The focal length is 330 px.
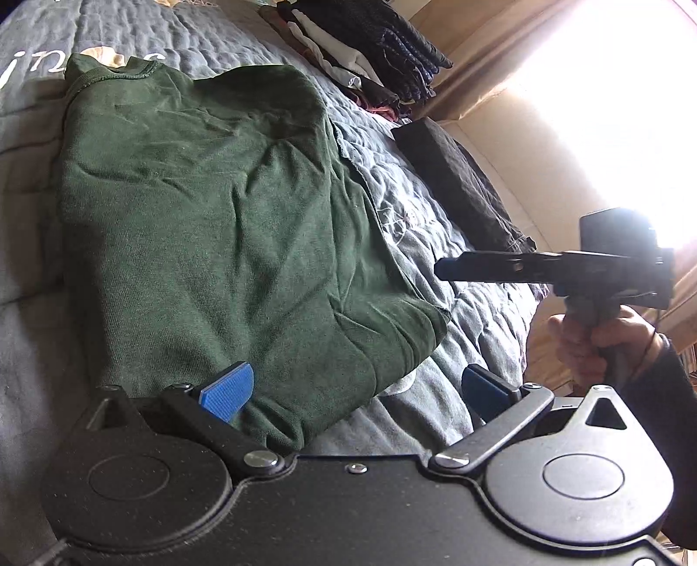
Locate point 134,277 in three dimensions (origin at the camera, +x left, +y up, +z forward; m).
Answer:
(0.093, 0.005, 0.113)

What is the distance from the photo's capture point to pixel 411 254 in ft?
1.211

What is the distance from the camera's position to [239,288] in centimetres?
15.4

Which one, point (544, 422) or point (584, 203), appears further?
point (584, 203)

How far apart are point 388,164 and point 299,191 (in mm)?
290

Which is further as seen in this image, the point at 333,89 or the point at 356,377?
the point at 333,89

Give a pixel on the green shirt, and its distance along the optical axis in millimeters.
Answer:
(208, 227), 149 millimeters

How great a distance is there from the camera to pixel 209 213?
0.152m

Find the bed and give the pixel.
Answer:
(435, 218)

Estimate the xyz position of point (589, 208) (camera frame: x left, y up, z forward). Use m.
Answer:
(-1.028, 0.352, 1.138)

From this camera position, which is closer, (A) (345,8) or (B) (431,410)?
(B) (431,410)

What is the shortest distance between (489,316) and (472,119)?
4.218 feet

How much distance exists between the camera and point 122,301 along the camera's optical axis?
0.106 meters

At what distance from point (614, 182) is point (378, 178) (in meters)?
1.310

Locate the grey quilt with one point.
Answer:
[26,91]

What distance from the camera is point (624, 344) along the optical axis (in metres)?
0.202

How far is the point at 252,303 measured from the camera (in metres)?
0.156

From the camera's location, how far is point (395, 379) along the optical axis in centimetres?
20.4

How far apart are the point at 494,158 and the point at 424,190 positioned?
41.73 inches

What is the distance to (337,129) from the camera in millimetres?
418
